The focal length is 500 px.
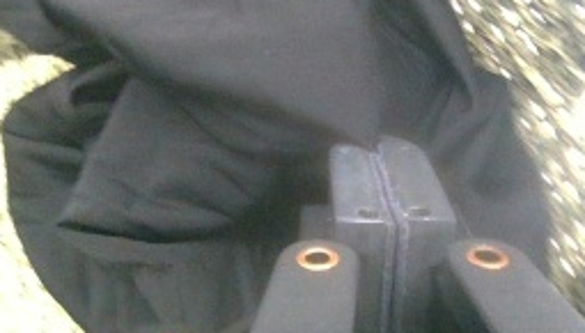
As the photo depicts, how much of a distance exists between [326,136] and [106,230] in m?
0.080

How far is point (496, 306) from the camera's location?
6.2cm

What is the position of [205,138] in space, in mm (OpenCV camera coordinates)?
(-23, -8, 137)

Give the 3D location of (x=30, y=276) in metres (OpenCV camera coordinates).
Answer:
(-0.107, 0.045, 0.210)

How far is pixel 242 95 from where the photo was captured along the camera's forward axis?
0.115m

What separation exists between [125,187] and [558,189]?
0.459ft

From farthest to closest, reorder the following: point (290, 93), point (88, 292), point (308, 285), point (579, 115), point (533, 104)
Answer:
point (88, 292), point (533, 104), point (579, 115), point (290, 93), point (308, 285)

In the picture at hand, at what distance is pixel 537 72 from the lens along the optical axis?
0.152m

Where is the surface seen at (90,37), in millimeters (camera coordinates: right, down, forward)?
(-54, -35, 135)

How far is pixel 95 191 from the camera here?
14.7cm

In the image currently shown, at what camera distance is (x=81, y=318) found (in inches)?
7.40

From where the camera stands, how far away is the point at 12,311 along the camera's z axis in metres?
0.207

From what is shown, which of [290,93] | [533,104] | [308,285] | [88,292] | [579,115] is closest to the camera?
[308,285]

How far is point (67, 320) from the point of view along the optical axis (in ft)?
0.665

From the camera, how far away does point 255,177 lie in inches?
5.39

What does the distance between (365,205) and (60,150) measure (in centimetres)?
13.4

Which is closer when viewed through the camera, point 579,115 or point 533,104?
point 579,115

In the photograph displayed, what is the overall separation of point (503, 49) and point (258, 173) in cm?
9.7

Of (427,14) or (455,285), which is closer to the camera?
(455,285)

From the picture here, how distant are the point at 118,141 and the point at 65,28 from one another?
0.111 ft

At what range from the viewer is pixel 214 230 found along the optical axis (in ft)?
0.508

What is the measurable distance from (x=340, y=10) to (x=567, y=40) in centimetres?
6.6

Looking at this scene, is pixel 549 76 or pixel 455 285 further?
pixel 549 76
